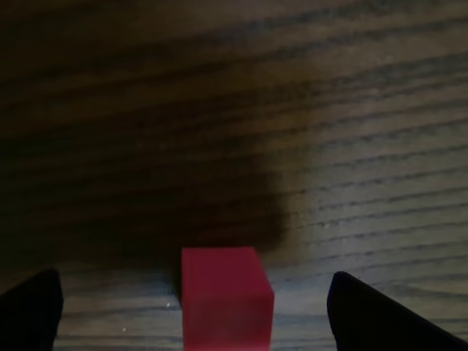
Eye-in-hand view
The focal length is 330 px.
Input: What lateral offset separates the red cube at (227, 295) from the gripper's fingertips, in centimetres? Just the number. Use signs: + is right.
Output: 1.0
